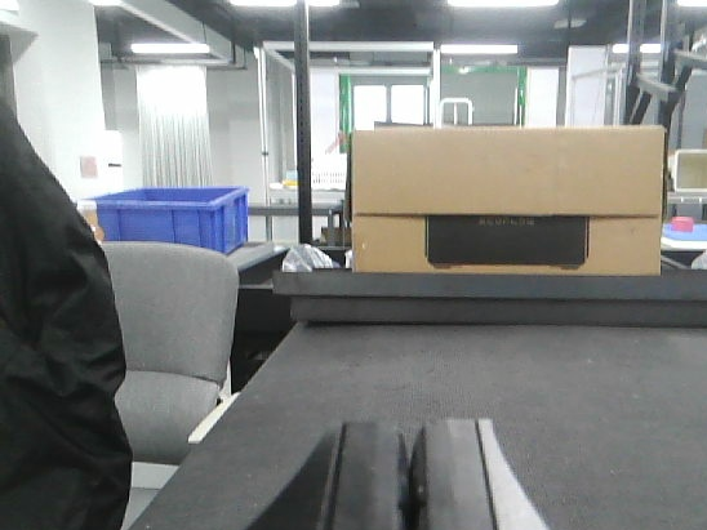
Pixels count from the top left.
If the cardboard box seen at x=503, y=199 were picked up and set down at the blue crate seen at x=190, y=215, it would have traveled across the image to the left.
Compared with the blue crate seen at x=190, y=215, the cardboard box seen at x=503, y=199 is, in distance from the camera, closer.
